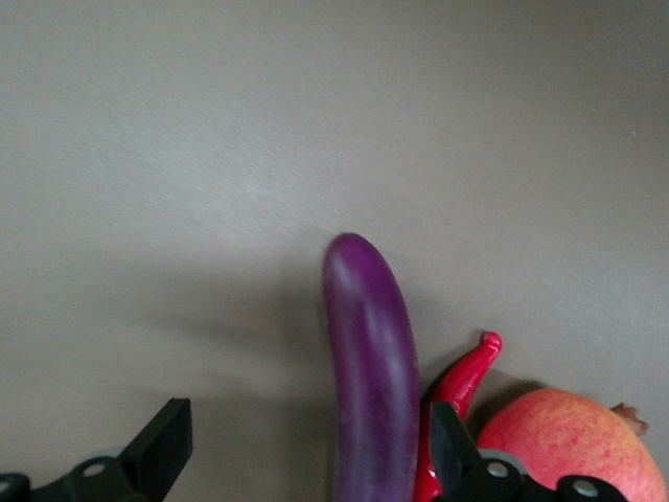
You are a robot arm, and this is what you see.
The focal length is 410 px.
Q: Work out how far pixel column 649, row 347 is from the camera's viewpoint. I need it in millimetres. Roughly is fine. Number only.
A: 245
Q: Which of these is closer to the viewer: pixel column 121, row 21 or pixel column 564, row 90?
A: pixel column 121, row 21
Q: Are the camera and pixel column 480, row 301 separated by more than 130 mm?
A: yes
